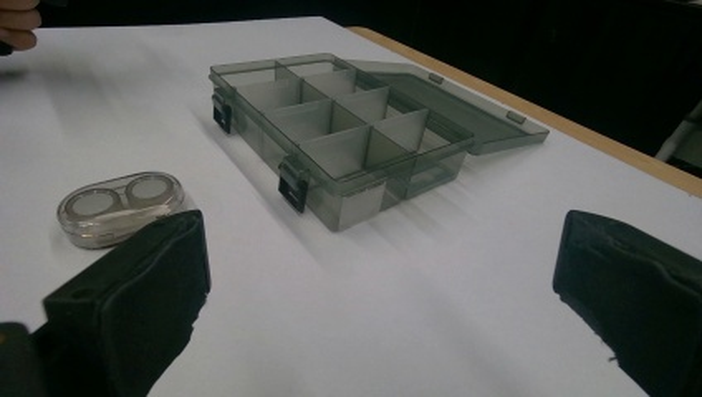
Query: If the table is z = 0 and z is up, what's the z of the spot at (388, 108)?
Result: 2.3 cm
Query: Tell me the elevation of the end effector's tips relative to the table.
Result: 8.9 cm
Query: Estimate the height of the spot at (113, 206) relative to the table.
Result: 1.6 cm
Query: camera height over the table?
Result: 16.3 cm
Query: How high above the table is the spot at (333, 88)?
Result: 2.7 cm
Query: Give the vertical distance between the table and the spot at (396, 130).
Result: 3.2 cm
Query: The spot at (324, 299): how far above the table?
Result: 0.0 cm
